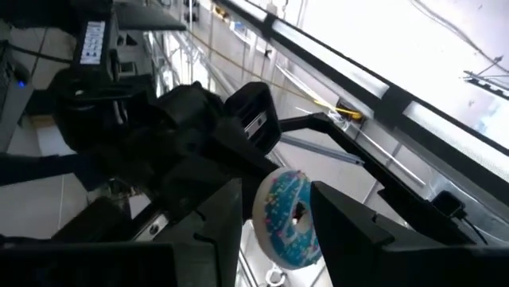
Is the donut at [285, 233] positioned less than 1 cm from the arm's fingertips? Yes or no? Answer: No
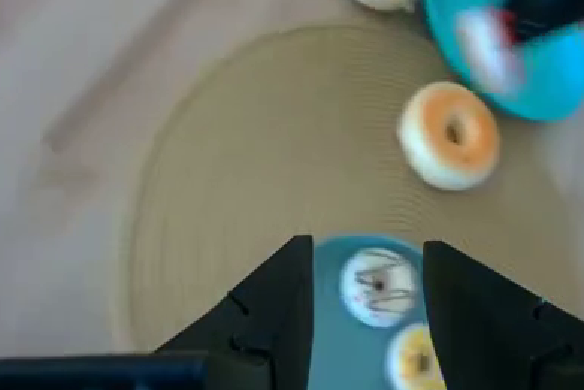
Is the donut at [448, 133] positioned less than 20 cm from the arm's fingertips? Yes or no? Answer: No
